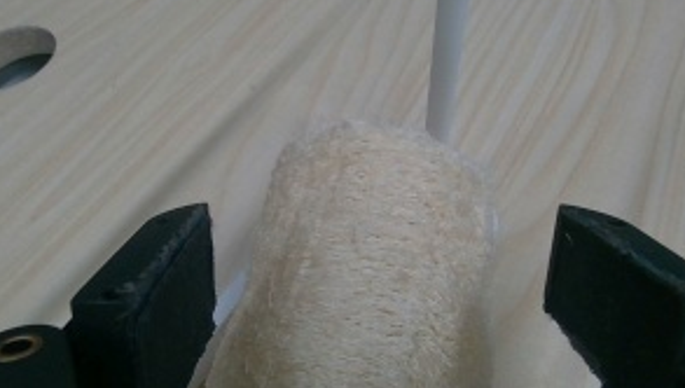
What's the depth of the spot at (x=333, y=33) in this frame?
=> From where the picture was taken, the spot at (x=333, y=33) is about 9.9 inches away.
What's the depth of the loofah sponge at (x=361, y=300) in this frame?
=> From where the picture was taken, the loofah sponge at (x=361, y=300) is about 4.0 inches away.
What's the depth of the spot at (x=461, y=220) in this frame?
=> From where the picture was taken, the spot at (x=461, y=220) is about 4.8 inches away.
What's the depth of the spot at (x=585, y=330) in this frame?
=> From where the picture was taken, the spot at (x=585, y=330) is about 3.5 inches away.
